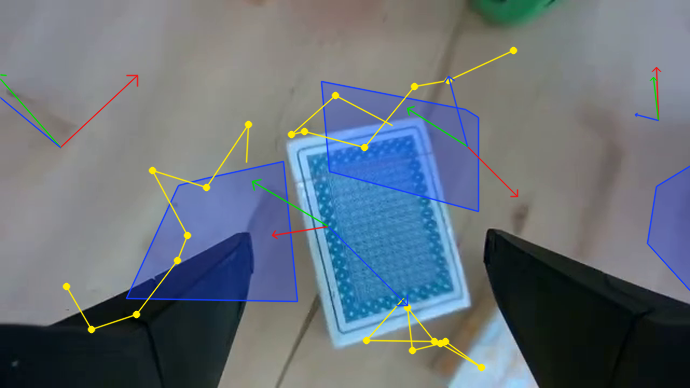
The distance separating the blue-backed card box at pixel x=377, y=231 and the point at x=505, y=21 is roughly 0.14 m.
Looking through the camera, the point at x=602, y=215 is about 0.20 m away.
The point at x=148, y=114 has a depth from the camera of 0.16 m.
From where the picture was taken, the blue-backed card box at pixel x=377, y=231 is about 0.15 m away.
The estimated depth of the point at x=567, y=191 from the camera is 0.19 m.
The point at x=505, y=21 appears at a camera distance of 0.19 m.
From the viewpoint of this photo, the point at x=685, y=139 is 0.21 m away.
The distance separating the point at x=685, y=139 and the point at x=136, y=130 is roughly 0.31 m.
